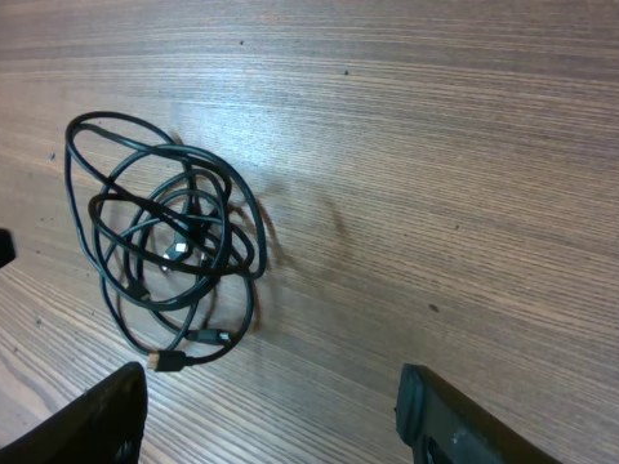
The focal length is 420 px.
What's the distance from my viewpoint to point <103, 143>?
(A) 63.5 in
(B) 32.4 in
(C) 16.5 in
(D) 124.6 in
(C)
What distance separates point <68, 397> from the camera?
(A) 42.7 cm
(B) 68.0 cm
(A)
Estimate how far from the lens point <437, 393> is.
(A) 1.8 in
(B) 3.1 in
(B)
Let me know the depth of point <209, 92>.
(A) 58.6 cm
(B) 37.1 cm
(B)
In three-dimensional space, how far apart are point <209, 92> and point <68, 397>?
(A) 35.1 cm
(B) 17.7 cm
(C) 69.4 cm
(A)
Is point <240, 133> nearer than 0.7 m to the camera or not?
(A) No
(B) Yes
(B)
